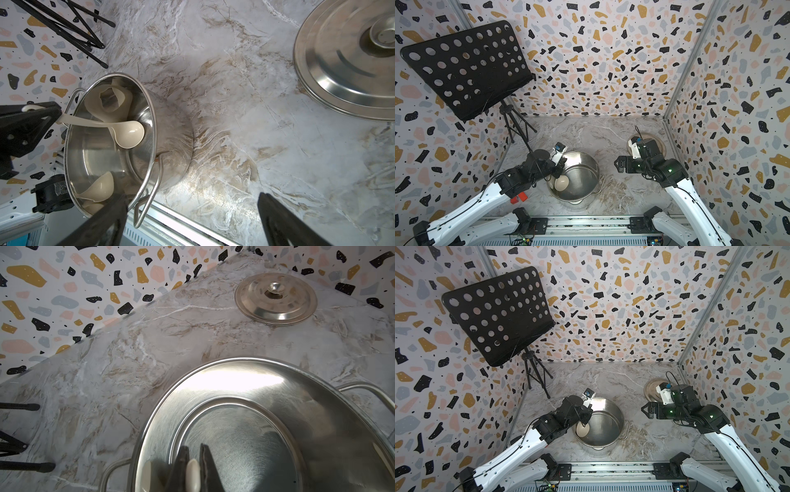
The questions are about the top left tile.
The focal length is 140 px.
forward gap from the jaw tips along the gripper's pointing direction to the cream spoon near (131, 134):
31 centimeters
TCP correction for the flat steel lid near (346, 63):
Right: 28 centimeters and up: 6 centimeters
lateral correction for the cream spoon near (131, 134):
Left
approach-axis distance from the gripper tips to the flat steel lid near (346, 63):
21 centimeters
